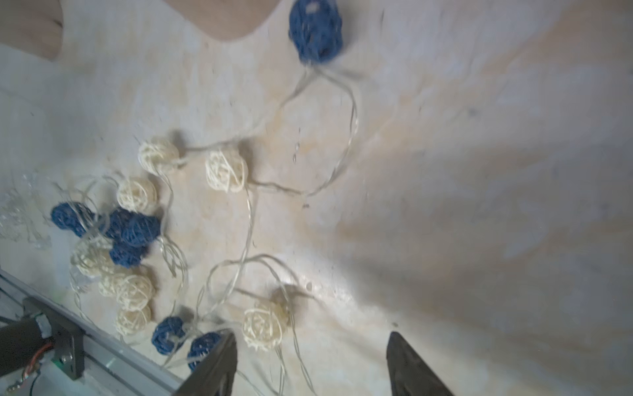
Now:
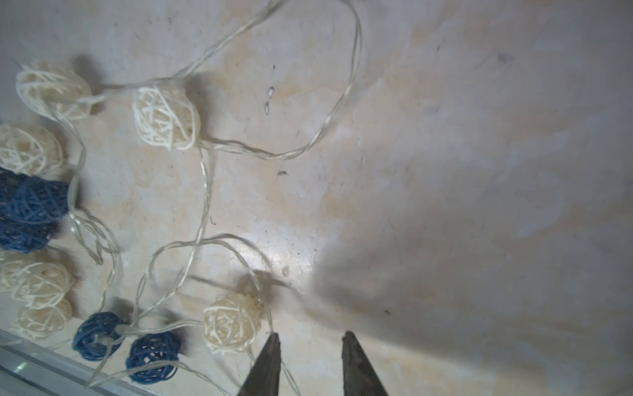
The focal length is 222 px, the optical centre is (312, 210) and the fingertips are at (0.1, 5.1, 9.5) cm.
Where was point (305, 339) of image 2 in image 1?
[325, 347]
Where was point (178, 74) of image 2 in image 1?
[234, 139]
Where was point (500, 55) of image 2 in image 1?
[470, 110]
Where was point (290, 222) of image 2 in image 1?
[312, 245]
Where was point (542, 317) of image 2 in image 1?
[540, 333]
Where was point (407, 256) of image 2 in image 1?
[409, 274]
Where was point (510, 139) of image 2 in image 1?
[488, 174]
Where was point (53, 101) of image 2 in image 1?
[157, 163]
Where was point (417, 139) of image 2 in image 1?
[409, 177]
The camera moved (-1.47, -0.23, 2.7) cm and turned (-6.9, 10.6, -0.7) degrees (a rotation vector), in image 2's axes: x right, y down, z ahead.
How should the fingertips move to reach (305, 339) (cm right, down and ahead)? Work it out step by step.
Match in image 1: (325, 347)
Lens distortion: small
Corrected for the turn = (325, 347) rotated by (6.9, -10.6, 0.7) degrees = (283, 313)
Disparity in y = 313 - 339 = -26 px
Pixels from centre = 313 - 210 = 103 px
Depth = (focal length * move down - pixels from centre * move ahead) / disparity = (222 * (-0.23) - 103 * 2.7) / (-26) = (-51.06 - 278.1) / (-26) = -329.16 / (-26) = 12.7 cm
Right of the camera ≈ -0.4 cm
Down from the camera ≈ 6.9 cm
Offset = (right, down, depth) - fingertips = (-0.4, 6.9, 12.7) - (0.1, 5.1, 9.5) = (-0.5, 1.8, 3.2) cm
Between the fingers? no
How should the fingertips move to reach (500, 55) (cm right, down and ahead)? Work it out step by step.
Match in image 1: (470, 110)
Lens distortion: small
Corrected for the turn = (470, 110) rotated by (6.9, -10.6, 0.7) degrees = (423, 91)
Disparity in x = 423 - 500 = -77 px
Pixels from centre = 423 - 312 = 111 px
Depth = (focal length * move right - pixels from centre * move ahead) / disparity = (222 * (-1.47) - 111 * 2.7) / (-77) = (-326.34 - 299.7) / (-77) = -626.04 / (-77) = 8.1 cm
Right of the camera ≈ 6.9 cm
Down from the camera ≈ -5.3 cm
Offset = (right, down, depth) - fingertips = (6.9, -5.3, 8.1) - (0.1, 5.1, 9.5) = (6.8, -10.4, -1.4) cm
Between the fingers? no
